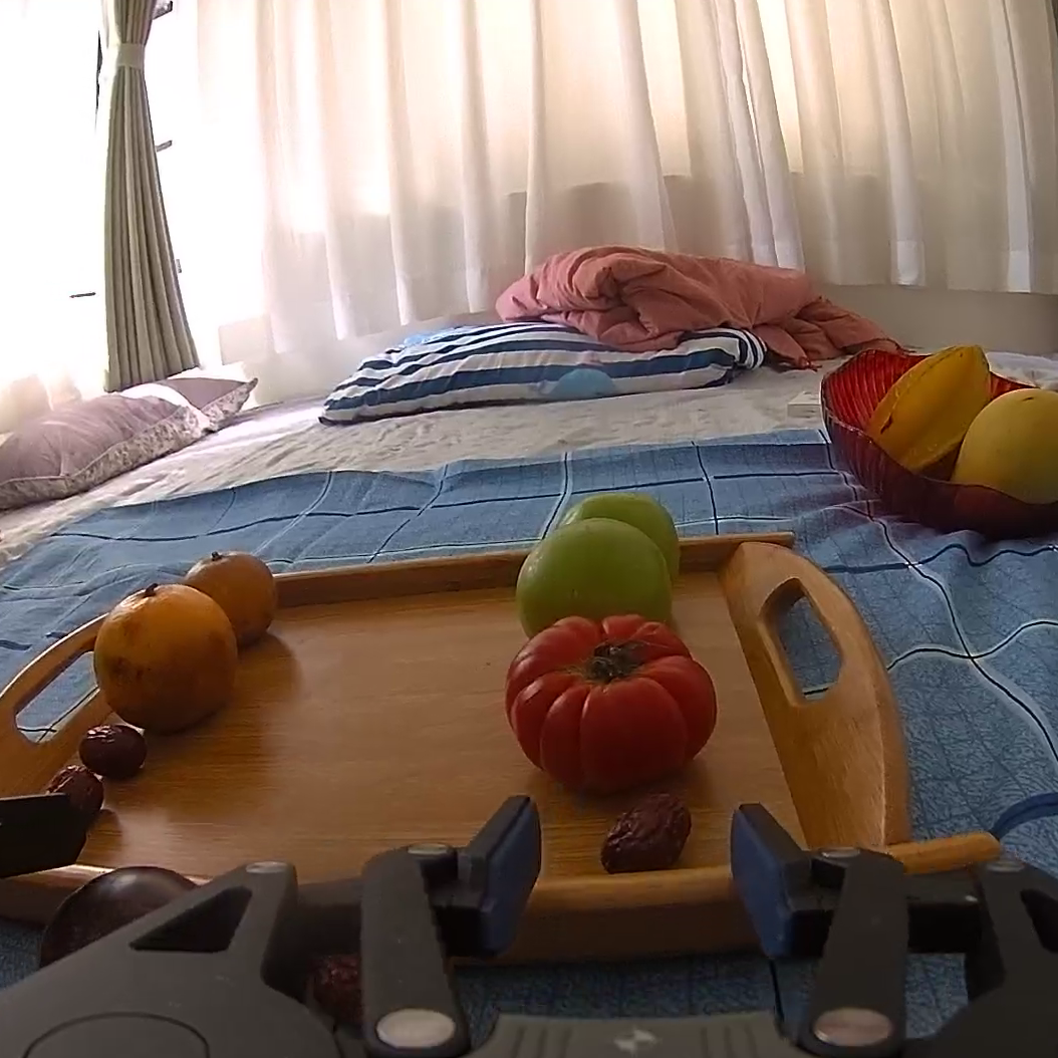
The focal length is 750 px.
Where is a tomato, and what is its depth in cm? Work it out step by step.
Position in the image: (609, 707)
Opposite edges: (520, 744), (692, 658)
Apparent size = √((692 − 520)² + (744 − 658)²) = 192 px
Actual size ≈ 6.0 cm
Distance = focal length × actual size ÷ apparent size = 750 × 6.0 ÷ 192 = 23.4 cm
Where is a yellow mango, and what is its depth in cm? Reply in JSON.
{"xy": [1028, 445], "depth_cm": 41.1}
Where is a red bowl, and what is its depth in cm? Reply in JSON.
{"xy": [849, 394], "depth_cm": 53.2}
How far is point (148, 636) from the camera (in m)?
0.254
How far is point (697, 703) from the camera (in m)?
0.223
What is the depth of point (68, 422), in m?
1.094
